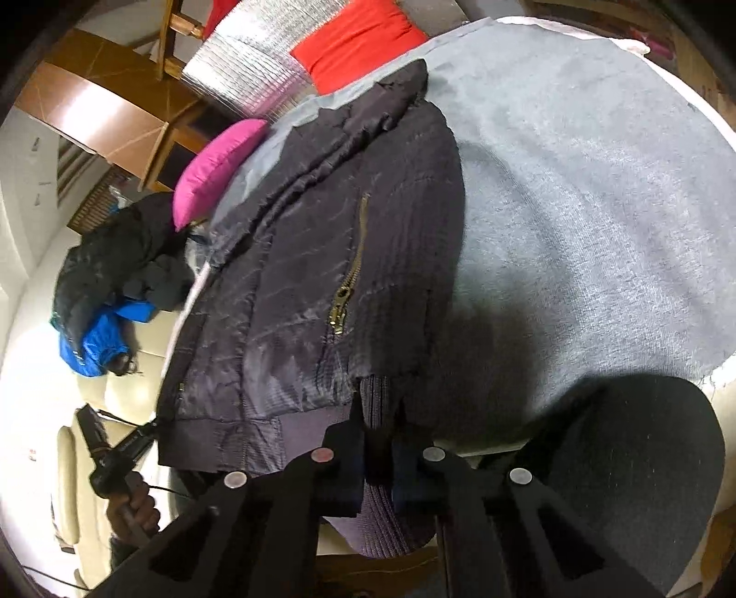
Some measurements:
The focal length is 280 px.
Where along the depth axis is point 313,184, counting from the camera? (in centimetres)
32 cm
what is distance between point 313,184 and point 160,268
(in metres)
0.72 m
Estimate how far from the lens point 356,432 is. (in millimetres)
94 mm
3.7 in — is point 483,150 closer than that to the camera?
no
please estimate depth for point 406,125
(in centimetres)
24 cm
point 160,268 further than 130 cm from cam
no
